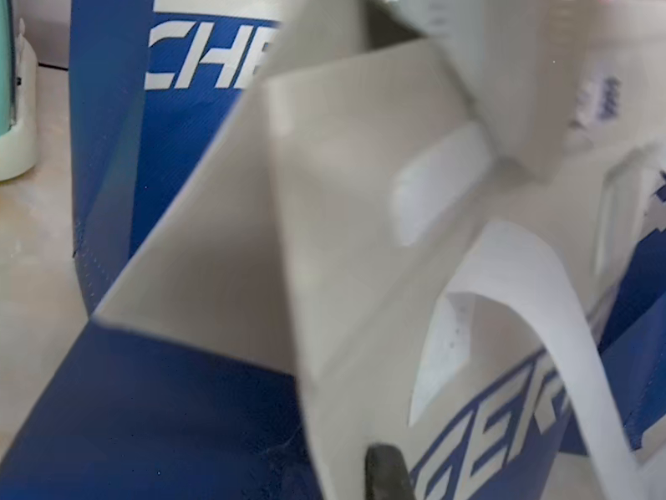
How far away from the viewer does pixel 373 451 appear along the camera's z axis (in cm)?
9.5

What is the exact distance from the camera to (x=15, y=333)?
0.325m

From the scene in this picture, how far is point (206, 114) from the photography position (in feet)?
0.803

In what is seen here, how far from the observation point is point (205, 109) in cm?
24.3

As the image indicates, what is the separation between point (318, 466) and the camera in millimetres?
82

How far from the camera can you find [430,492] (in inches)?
4.33

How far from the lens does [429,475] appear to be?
10.8 cm

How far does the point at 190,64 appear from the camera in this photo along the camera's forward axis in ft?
0.750

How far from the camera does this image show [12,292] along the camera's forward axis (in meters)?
0.343
